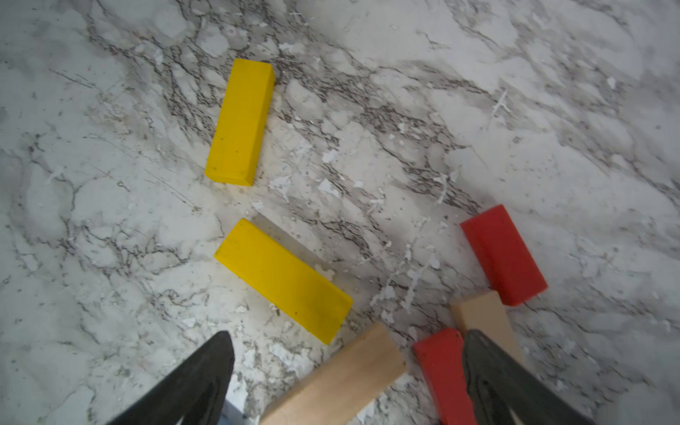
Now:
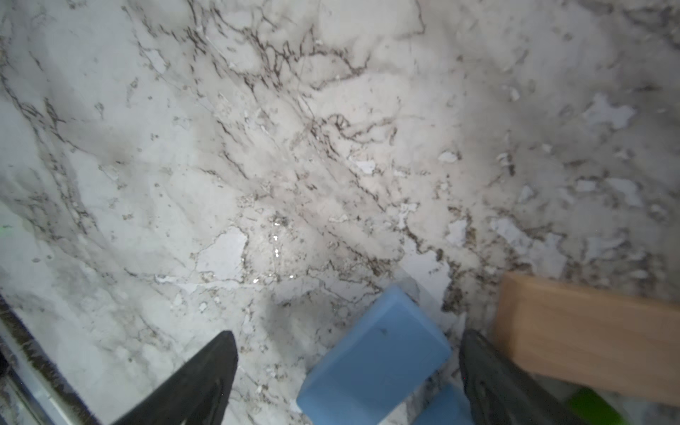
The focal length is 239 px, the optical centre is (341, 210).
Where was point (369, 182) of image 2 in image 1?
[192, 332]
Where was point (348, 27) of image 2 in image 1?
[178, 235]
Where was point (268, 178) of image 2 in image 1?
[116, 341]
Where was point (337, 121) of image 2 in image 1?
[170, 294]
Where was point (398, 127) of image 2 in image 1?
[210, 293]
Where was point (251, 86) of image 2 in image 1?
[108, 275]
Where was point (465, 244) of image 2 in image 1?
[256, 365]
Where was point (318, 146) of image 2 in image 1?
[156, 312]
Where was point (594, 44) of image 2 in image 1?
[311, 239]
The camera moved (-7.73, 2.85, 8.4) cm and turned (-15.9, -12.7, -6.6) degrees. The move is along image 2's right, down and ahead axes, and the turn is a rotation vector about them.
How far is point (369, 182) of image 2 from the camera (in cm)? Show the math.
Same point in image 1: (192, 332)
Lens distortion: small, but non-square pixels can throw off triangulation
Depth by eye ≈ 10.5 cm
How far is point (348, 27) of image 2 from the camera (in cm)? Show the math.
Same point in image 1: (178, 235)
Lens distortion: small, but non-square pixels can throw off triangulation
Depth by eye ≈ 10.3 cm
